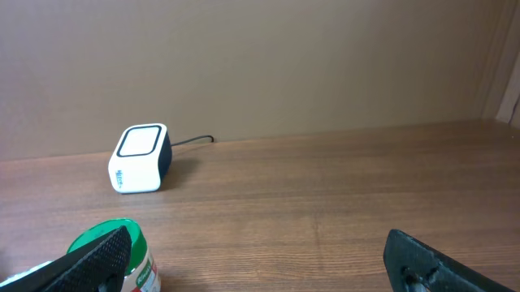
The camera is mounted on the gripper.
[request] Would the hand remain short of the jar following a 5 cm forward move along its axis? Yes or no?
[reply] yes
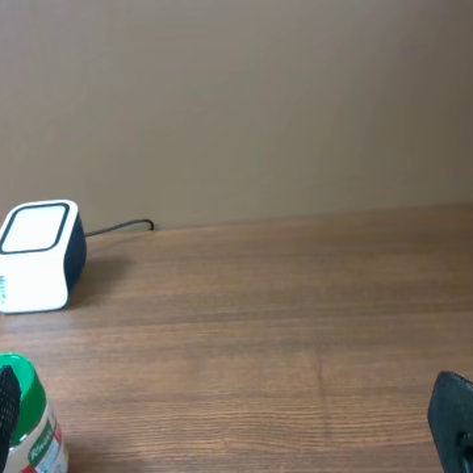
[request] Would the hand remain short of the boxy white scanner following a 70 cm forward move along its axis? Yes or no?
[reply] no
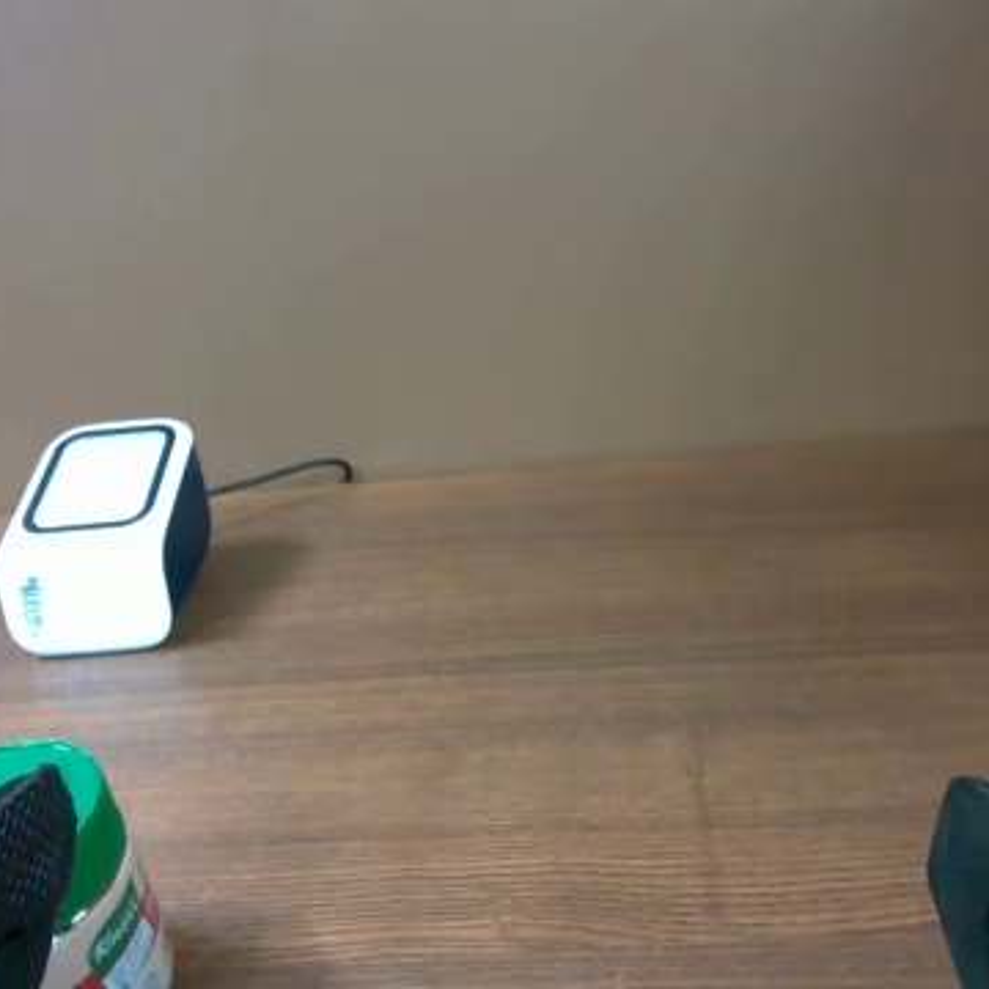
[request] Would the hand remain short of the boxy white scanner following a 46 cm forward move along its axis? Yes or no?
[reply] no
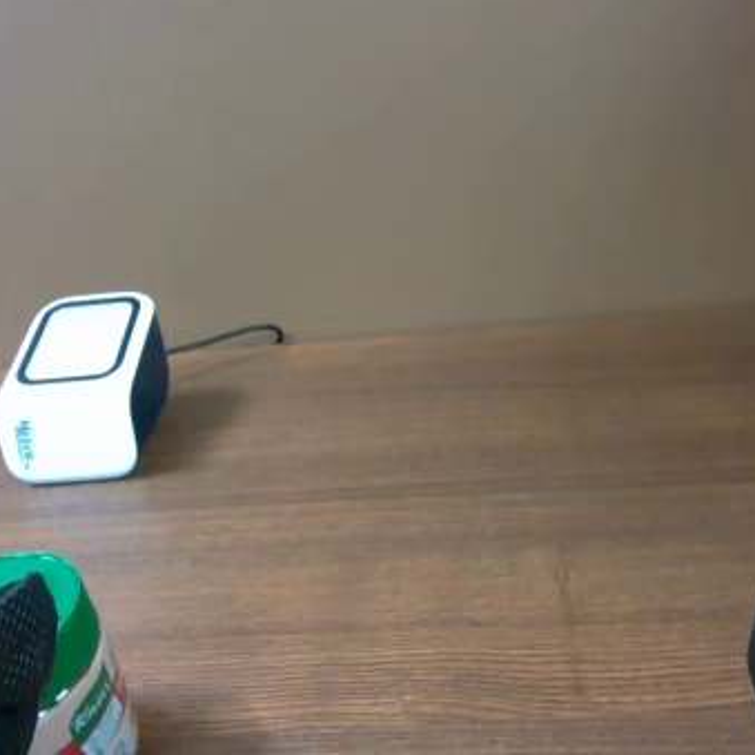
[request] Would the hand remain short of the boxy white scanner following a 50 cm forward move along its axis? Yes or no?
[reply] no
